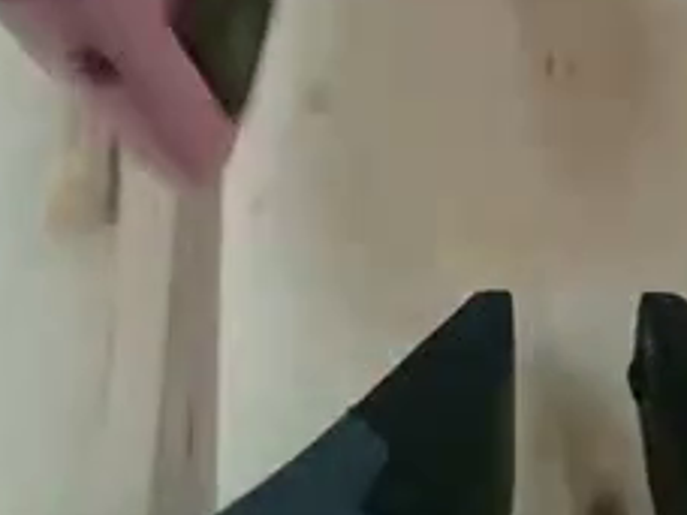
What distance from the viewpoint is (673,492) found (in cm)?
8.7

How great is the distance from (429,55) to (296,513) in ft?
0.307

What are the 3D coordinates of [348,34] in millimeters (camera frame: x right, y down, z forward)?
(1, -34, 148)

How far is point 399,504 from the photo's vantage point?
62 millimetres

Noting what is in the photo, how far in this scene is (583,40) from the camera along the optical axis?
135 millimetres

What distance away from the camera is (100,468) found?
14.1 centimetres

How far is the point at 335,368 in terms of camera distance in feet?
0.439

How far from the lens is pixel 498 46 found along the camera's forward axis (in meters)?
0.139

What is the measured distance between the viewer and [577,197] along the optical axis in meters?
0.129

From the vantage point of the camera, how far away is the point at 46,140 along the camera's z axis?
0.524 feet

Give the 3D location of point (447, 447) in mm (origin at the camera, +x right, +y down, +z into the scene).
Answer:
(8, 13, 70)

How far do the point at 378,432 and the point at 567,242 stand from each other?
0.063 m

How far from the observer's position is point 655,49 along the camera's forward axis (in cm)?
13.1

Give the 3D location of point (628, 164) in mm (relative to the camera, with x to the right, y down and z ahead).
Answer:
(39, -13, 128)

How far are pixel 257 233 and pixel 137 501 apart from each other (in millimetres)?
39

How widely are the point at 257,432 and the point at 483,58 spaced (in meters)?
0.061
